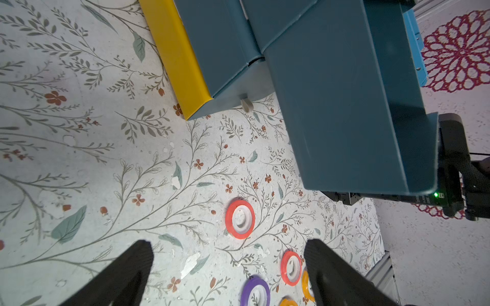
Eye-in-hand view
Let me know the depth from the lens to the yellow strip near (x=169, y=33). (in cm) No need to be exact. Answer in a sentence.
The distance between the lens and the yellow strip near (x=169, y=33) is 20 centimeters.
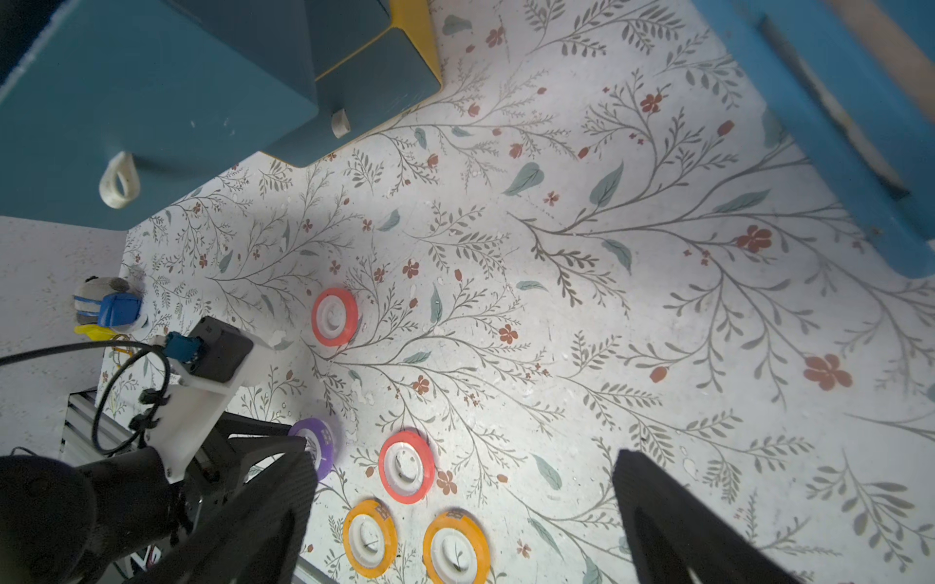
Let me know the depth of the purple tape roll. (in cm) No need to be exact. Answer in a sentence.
The distance between the lens and the purple tape roll is 31 centimeters.
